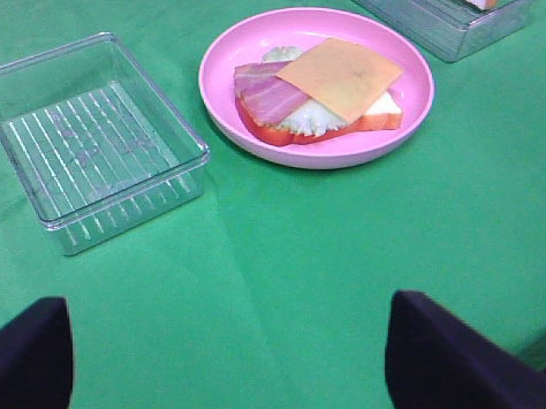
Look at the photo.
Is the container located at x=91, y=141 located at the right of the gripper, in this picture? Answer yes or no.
no

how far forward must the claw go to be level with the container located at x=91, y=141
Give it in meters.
0.390 m

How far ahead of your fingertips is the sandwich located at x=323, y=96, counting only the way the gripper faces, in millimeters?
391 mm

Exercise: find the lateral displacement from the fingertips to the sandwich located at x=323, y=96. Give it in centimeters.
right by 9.0 cm

